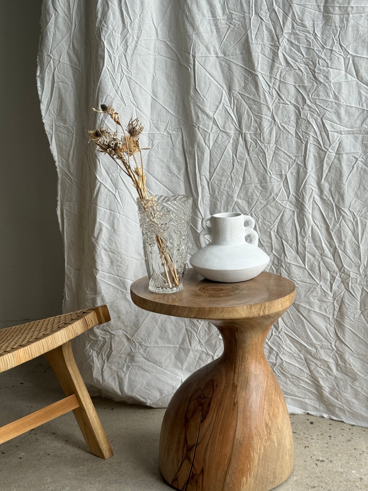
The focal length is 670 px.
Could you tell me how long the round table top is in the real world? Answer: 1.1ft
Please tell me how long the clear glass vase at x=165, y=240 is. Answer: 0.7ft
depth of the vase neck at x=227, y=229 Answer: 4.9ft
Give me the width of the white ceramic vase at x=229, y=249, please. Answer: 0.5ft
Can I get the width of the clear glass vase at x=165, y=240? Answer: 0.3ft
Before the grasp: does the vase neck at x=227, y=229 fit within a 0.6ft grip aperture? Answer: yes
